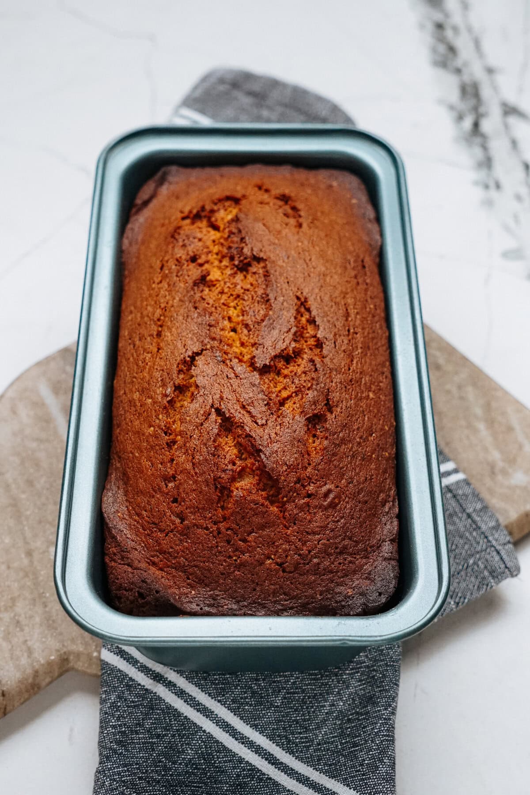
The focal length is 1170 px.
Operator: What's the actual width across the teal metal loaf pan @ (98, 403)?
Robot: 13.6 cm or so.
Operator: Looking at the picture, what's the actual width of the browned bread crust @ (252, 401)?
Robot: Around 10.4 cm across.
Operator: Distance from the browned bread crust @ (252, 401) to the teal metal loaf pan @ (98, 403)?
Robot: It comes to 6.0 cm.
